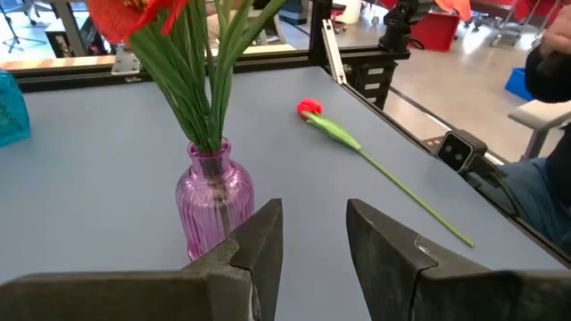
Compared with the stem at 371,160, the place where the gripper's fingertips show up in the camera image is lower.
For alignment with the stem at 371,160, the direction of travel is right.
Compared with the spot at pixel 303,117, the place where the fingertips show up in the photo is lower.
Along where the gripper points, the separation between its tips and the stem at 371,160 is 29.4 cm.
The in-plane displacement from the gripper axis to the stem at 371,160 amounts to 10.8 cm right and 8.3 cm down.
